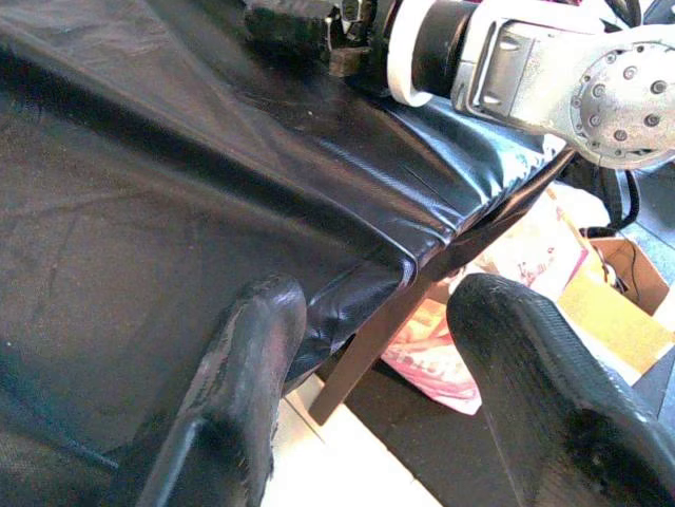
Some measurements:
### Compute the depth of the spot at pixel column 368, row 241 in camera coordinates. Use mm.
150 mm

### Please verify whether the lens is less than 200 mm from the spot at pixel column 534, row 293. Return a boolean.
True

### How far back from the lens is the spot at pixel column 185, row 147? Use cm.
15.3 cm

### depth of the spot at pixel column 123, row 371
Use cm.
10.8 cm

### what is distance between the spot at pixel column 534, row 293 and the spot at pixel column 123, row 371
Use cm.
9.8 cm

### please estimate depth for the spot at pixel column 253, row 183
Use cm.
15.4 cm

